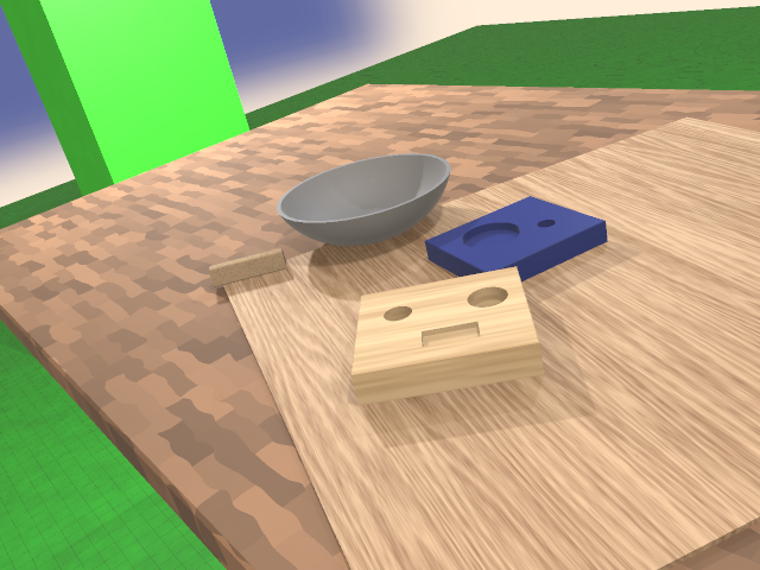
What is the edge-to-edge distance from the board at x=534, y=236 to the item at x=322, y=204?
1 inch
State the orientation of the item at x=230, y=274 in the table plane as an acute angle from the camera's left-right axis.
6°
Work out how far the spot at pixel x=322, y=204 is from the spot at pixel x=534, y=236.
8 inches
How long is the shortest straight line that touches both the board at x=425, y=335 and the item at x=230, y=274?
5 inches
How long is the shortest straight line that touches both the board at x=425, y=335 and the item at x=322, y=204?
3 inches
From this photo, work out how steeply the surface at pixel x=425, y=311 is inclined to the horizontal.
0°
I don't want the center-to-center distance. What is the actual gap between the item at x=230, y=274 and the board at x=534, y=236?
4 inches
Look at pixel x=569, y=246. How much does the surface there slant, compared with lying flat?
90°
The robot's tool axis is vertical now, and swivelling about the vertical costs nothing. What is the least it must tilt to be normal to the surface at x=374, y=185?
46°
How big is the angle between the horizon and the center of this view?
26°
